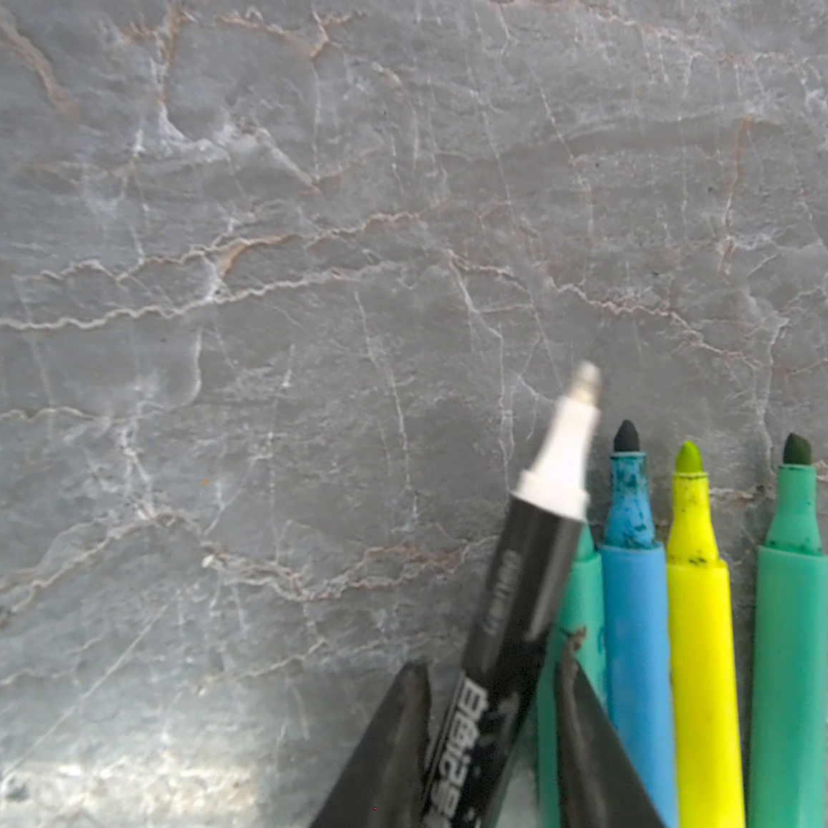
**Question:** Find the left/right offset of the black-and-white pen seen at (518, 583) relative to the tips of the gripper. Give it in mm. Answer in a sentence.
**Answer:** The sideways correction needed to align the end effector with the black-and-white pen seen at (518, 583) is 7 mm right.

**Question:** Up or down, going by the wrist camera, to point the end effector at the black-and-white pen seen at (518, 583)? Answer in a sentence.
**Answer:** To aim directly at the black-and-white pen seen at (518, 583), the end effector must shift, in its own camera frame, up.

